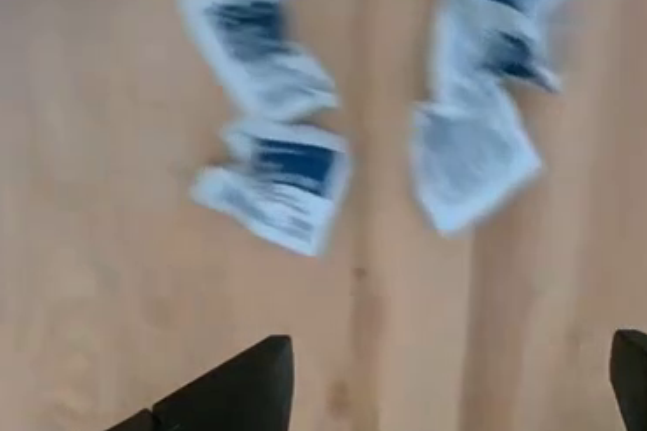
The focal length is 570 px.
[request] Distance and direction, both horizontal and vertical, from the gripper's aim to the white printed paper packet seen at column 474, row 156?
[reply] Right 0.7 inches / up 0.7 inches.
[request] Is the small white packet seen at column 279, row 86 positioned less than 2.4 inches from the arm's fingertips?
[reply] No.
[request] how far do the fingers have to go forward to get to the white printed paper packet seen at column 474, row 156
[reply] Roughly 4.2 inches.
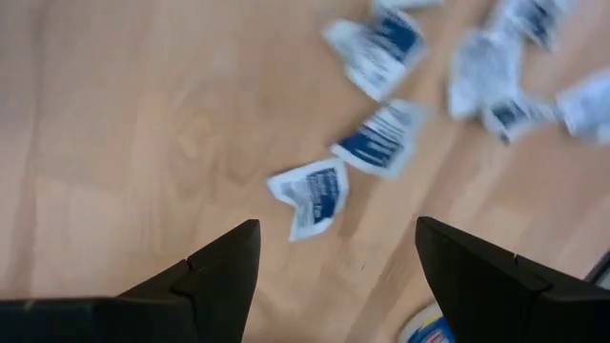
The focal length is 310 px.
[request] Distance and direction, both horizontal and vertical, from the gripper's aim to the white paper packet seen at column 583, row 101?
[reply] Right 6.4 inches / up 1.3 inches.
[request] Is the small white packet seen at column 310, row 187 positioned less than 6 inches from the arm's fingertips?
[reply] Yes.
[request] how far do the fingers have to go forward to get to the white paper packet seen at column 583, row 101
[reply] Roughly 3.9 inches.
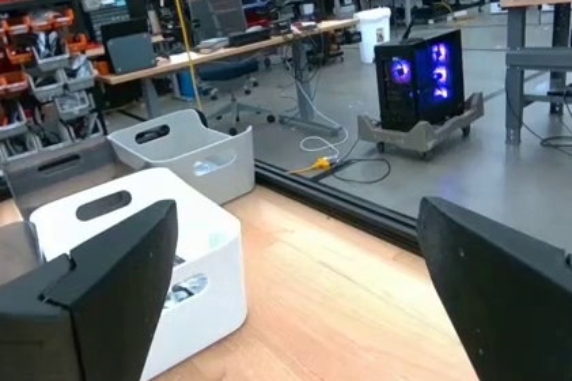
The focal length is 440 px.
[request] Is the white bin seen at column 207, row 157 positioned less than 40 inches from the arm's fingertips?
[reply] Yes.
